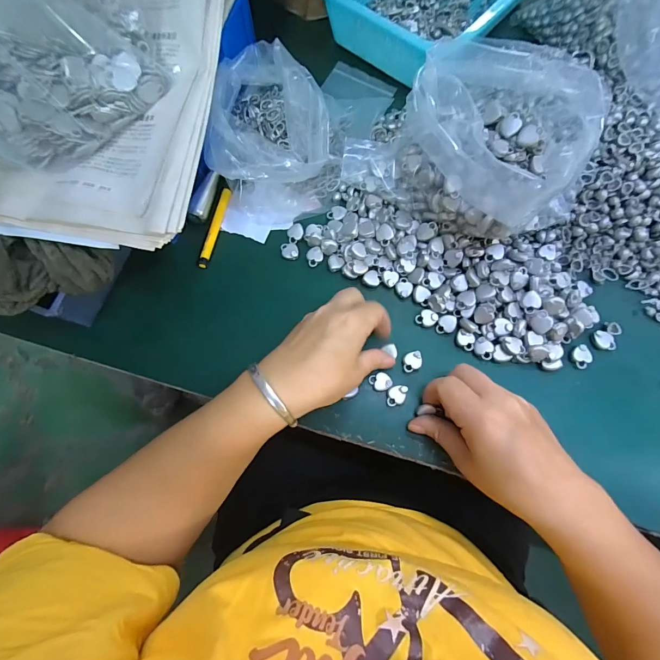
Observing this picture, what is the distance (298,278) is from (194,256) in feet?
0.350

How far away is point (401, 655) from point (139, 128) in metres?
0.399

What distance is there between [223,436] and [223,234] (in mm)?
211

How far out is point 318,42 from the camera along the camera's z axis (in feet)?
1.409

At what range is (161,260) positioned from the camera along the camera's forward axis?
0.352m

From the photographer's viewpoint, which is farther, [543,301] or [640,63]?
[640,63]

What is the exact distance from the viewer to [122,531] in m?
0.222

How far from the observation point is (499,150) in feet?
0.970

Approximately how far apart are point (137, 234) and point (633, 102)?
462 millimetres

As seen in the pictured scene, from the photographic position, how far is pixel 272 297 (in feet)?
1.114

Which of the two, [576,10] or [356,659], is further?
[576,10]

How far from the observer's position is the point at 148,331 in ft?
1.094

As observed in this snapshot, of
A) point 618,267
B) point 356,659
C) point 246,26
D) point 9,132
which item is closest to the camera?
point 356,659

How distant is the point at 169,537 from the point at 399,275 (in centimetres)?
27.8

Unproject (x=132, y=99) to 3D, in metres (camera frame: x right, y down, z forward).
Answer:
(-0.153, -0.178, 0.267)

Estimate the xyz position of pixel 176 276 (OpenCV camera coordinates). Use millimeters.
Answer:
(-155, -54, 347)

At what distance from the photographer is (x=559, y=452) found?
24.0 centimetres

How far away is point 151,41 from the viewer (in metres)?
0.278

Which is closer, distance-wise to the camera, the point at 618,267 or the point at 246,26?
the point at 618,267

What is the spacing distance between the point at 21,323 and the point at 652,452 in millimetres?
586

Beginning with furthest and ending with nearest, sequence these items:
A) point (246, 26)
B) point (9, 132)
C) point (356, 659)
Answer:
1. point (246, 26)
2. point (9, 132)
3. point (356, 659)

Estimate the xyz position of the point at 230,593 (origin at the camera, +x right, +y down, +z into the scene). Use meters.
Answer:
(-0.054, 0.143, 0.187)

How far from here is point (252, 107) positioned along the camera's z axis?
0.357m
